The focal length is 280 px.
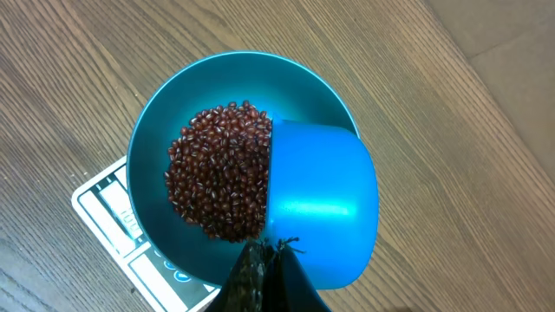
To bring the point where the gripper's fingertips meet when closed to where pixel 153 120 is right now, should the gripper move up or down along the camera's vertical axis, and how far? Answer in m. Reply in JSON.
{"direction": "up", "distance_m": 0.059}

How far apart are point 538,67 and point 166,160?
43.0 cm

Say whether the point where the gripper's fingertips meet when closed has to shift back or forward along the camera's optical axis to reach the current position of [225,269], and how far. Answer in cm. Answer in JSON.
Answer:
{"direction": "forward", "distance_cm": 11.0}

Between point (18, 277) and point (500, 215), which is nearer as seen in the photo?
point (18, 277)

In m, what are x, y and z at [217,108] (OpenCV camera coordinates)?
(-0.051, -0.040, 0.248)

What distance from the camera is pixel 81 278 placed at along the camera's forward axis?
0.25 m

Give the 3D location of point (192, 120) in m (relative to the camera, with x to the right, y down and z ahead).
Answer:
(-0.071, -0.029, 0.240)

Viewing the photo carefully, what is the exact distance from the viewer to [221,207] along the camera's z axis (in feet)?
0.77

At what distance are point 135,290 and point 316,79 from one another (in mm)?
251

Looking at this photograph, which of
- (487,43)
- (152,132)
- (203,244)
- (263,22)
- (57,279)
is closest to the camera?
(152,132)

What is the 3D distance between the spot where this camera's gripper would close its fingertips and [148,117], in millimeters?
140

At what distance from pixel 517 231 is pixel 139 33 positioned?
1.737 feet

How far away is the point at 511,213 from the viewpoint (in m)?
0.38

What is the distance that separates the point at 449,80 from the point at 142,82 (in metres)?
0.38

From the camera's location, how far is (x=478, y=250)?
360 mm

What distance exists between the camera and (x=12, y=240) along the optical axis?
243 mm

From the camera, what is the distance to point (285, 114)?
0.26 meters

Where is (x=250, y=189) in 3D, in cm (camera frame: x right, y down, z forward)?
(-2.1, 3.0, 24.1)

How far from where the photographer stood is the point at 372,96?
344mm

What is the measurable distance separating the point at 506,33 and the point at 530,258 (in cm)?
29.9

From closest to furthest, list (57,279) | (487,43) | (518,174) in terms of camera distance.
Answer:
(57,279), (487,43), (518,174)

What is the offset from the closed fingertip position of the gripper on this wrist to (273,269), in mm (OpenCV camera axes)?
(0, -3, -17)

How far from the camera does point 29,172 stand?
25.0 cm

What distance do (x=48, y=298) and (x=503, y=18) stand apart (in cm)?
55.6

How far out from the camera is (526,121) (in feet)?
1.26

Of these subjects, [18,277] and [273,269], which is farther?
[18,277]

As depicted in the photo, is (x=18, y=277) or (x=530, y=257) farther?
(x=530, y=257)
